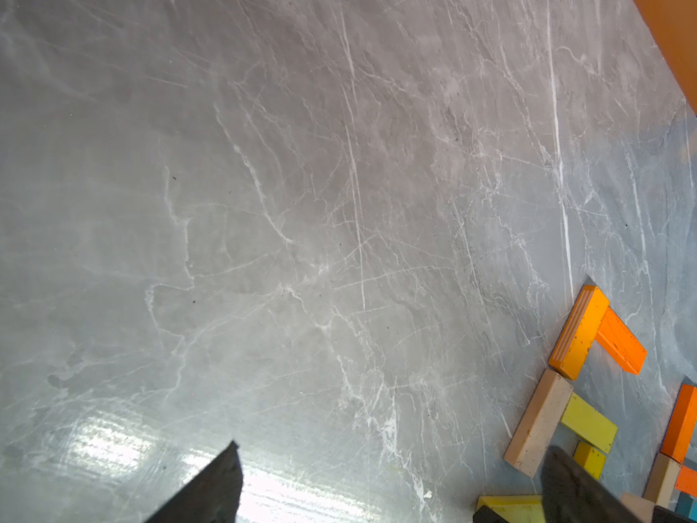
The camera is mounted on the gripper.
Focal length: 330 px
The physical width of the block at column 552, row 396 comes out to 3 cm.
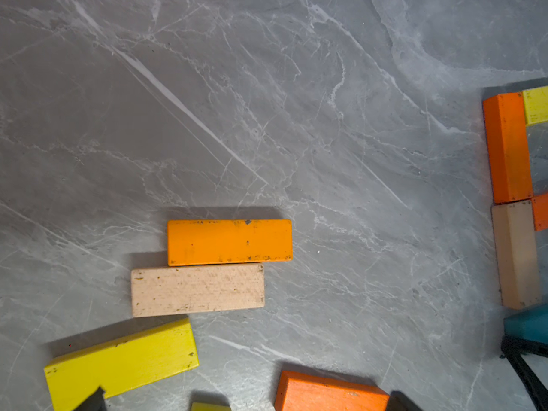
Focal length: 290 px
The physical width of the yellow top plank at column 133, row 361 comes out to 3 cm.
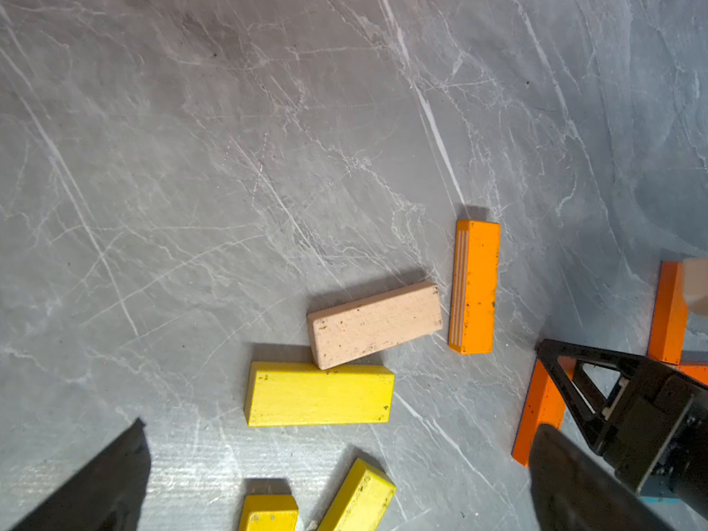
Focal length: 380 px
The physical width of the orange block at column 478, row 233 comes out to 3 cm.
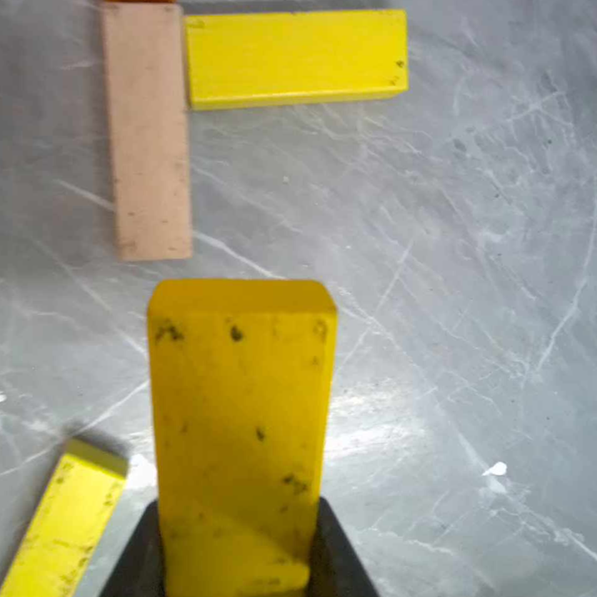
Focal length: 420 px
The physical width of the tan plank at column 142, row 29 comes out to 3 cm.
